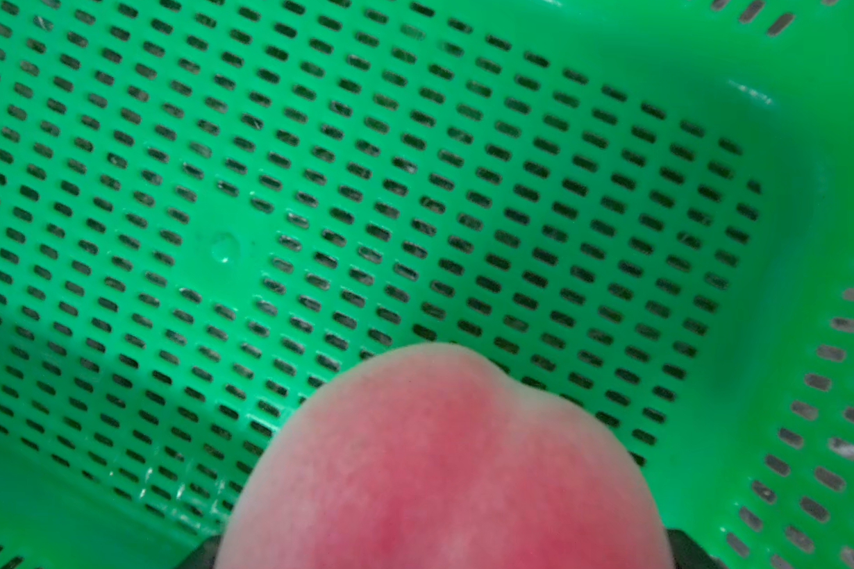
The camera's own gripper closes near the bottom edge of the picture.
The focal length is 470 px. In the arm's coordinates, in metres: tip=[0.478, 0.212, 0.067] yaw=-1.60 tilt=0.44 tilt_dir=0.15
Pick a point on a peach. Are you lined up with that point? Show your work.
Peach: pixel (445, 563)
Spot straight below the gripper: (460, 466)
Gap right in the image ≈ 0.002 m
Gap up in the image ≈ 0.017 m, ignoring height (the point only appears below the landing spot because of the viewpoint)
Image right, in the arm's axes = (cos(yaw), sin(yaw)) = (cos(-1.60), sin(-1.60)) = (-0.029, -1.000)
Image up, in the arm's axes = (-sin(yaw), cos(yaw)) = (1.000, -0.029)
Move = gap right × image right + gap up × image up = 0.002 × (-0.029, -1.000) + 0.017 × (1.000, -0.029) = (0.017, -0.002) m
New position = tip + move = (0.478, 0.212) + (0.017, -0.002) = (0.495, 0.210) m
Distance to move = √(0.017² + (-0.002)²) = 0.017 m
Lined up (within 0.02 m)? 0.017 < 0.02, so yes
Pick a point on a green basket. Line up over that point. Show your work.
Green basket: pixel (691, 141)
Spot straight below the gripper: (460, 466)
Gap right in the image ≈ 0.062 m
Gap up in the image ≈ 0.089 m
Image right, in the arm's axes = (cos(yaw), sin(yaw)) = (cos(-1.60), sin(-1.60)) = (-0.029, -1.000)
Image up, in the arm's axes = (-sin(yaw), cos(yaw)) = (1.000, -0.029)
Move = gap right × image right + gap up × image up = 0.062 × (-0.029, -1.000) + 0.089 × (1.000, -0.029) = (0.087, -0.065) m
New position = tip + move = (0.478, 0.212) + (0.087, -0.065) = (0.565, 0.147) m
Distance to move = √(0.087² + (-0.065)²) = 0.109 m
Lined up before moving (within 0.02 m)? 0.109 ≥ 0.02, so no
